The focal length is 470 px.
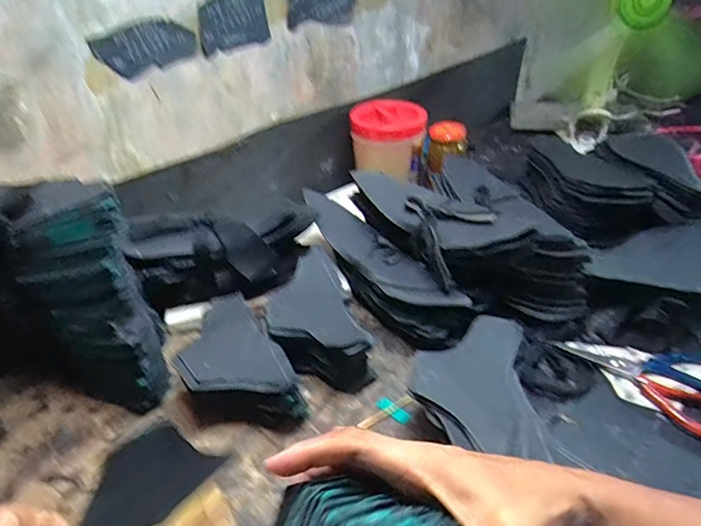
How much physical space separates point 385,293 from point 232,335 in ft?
0.550

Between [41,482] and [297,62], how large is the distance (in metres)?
0.600

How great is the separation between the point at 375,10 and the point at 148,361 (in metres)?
0.638

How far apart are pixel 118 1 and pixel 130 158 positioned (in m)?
0.174

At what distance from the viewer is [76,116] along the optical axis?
0.525 m

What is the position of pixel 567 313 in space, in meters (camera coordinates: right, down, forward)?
(0.245, 0.057, 0.528)

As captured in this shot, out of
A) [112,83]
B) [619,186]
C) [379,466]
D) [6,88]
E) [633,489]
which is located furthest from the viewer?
[619,186]

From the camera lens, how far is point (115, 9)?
20.17 inches

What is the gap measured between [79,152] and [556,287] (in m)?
0.565

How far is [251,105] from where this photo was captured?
0.669 meters

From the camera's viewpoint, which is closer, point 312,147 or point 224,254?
point 224,254

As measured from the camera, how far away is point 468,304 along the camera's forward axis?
0.494 m

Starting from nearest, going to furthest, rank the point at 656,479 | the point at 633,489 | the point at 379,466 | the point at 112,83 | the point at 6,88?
the point at 379,466
the point at 633,489
the point at 656,479
the point at 6,88
the point at 112,83

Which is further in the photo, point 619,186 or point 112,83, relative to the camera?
point 619,186

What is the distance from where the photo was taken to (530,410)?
397 millimetres

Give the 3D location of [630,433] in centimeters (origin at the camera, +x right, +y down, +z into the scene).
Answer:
(25.4, 15.4, 42.4)

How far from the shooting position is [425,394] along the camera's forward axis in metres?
0.393

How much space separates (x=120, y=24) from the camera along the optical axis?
521mm

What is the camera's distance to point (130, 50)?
1.752 feet

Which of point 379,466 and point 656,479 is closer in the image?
point 379,466

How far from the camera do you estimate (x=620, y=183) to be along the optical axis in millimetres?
647

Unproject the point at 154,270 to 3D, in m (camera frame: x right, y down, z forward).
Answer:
(-0.218, 0.009, 0.522)

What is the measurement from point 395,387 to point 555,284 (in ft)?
0.706
